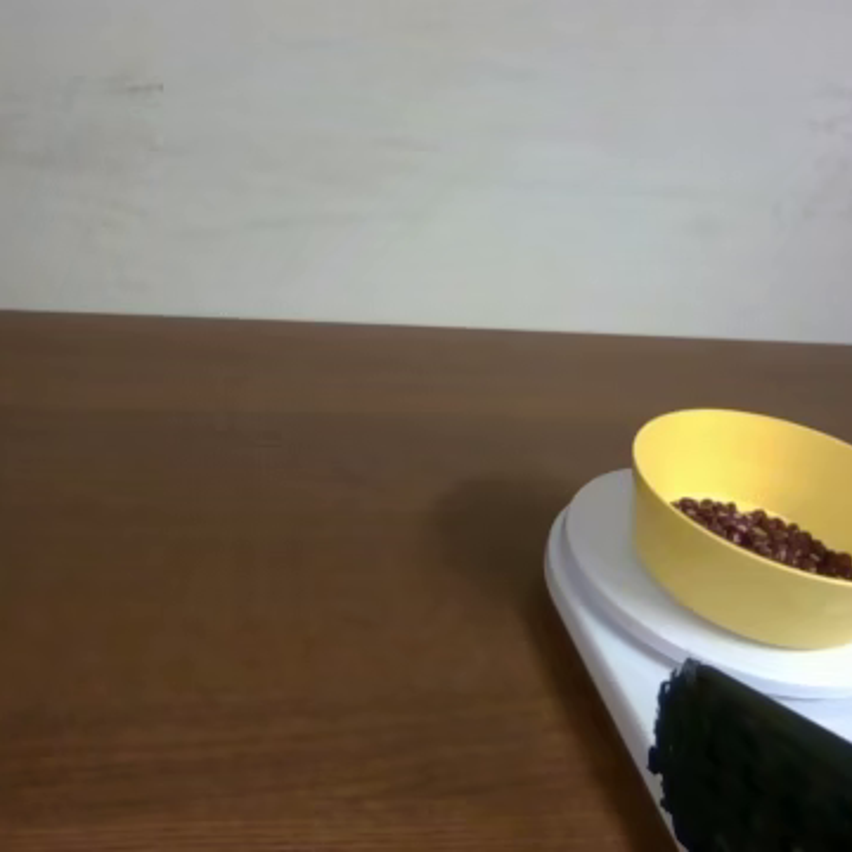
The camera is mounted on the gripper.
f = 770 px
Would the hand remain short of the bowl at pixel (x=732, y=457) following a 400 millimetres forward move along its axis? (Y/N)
N.
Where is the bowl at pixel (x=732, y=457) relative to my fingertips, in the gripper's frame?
Right 198 millimetres; down 100 millimetres; forward 249 millimetres.
